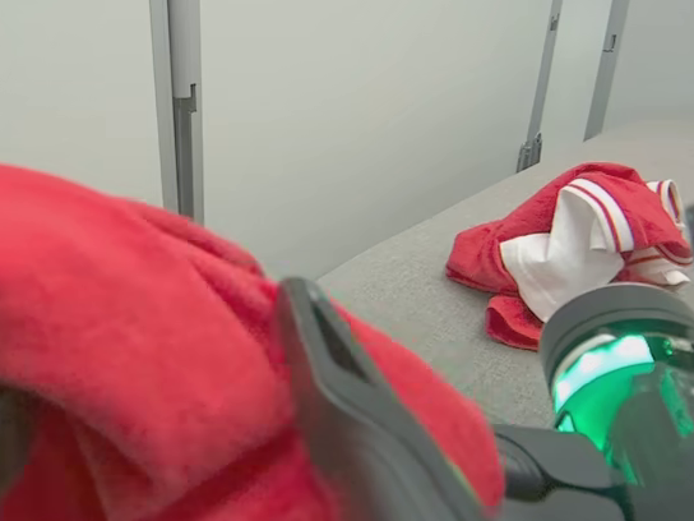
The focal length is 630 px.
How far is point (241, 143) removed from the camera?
821 mm

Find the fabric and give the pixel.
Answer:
(35, 322)

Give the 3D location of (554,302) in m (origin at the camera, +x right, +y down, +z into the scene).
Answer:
(0.150, 0.031, 0.523)

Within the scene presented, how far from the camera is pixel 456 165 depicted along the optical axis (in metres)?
1.342

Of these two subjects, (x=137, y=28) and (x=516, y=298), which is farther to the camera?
(x=137, y=28)

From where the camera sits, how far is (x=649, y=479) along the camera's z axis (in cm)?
12.7

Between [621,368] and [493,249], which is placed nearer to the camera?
[621,368]

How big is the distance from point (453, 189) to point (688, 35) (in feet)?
1.625

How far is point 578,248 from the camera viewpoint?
510 millimetres

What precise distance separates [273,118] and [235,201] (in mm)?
125

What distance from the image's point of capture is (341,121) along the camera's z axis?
98.7 cm

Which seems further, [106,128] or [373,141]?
[373,141]

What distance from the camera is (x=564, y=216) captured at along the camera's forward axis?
0.522 meters

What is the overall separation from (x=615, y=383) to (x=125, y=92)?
0.605 metres

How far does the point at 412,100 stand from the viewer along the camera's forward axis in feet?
3.711

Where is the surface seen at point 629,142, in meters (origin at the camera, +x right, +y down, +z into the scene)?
(0.412, -0.179, 1.062)

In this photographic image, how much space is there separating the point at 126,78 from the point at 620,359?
0.600 meters

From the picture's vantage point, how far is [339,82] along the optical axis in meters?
0.951
